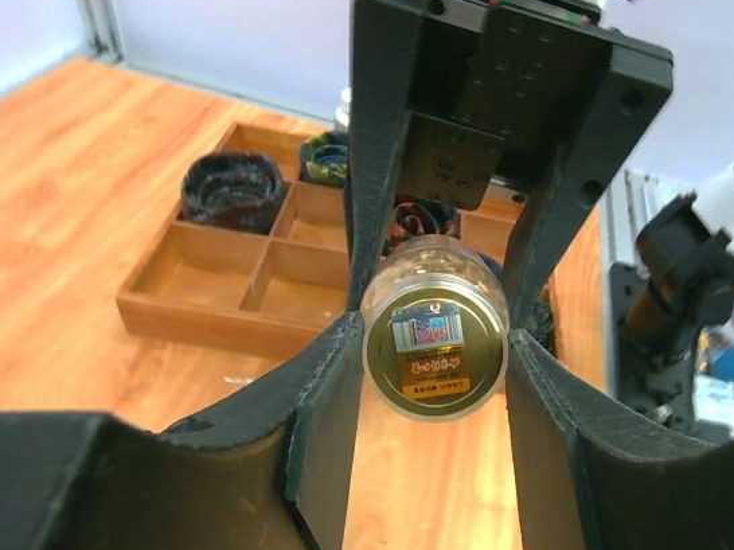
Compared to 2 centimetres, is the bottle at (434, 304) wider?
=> yes
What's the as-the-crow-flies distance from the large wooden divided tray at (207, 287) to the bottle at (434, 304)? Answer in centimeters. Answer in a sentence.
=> Going straight from the large wooden divided tray at (207, 287) to the bottle at (434, 304) covers 37.8 centimetres.
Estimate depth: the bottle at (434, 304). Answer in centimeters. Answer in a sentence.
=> The bottle at (434, 304) lies at roughly 13.9 centimetres from the camera.
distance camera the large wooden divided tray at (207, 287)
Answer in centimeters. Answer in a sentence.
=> From the lens, the large wooden divided tray at (207, 287) is about 45.8 centimetres away.
